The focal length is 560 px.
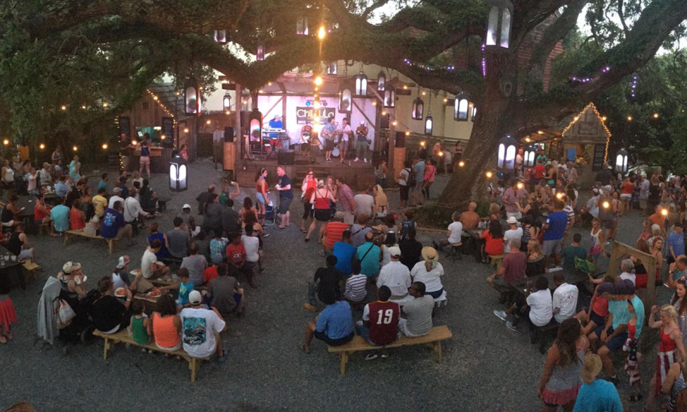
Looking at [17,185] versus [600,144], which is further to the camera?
[600,144]

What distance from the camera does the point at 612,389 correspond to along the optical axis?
490 cm

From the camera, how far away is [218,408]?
6480 millimetres

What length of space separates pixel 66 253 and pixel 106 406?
602 centimetres

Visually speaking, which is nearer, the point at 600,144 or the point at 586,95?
the point at 586,95

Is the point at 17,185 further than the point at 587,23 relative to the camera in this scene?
No

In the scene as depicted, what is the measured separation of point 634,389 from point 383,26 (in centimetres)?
1195

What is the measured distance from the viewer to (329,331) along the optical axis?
7.20 m

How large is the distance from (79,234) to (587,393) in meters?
10.5

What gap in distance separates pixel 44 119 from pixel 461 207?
392 inches

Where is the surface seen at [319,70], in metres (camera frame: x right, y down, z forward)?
(-0.97, -5.41, 22.25)

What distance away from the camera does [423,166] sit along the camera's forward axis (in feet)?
55.1

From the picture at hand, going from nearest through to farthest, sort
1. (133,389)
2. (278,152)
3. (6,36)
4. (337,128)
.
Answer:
(133,389)
(6,36)
(278,152)
(337,128)

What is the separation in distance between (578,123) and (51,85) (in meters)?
19.3

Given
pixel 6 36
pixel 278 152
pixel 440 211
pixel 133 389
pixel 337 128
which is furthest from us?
pixel 337 128

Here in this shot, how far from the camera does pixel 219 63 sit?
1584cm

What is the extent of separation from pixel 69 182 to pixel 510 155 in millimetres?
10974

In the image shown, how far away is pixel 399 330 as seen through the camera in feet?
25.1

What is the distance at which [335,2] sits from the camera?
15266 millimetres

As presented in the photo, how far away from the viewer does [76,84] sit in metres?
9.95

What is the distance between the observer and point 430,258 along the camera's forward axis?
866cm

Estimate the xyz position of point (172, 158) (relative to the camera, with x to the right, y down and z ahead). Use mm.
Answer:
(-3619, -1016, 11797)

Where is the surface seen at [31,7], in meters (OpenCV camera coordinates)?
(-4.86, -3.10, 8.66)
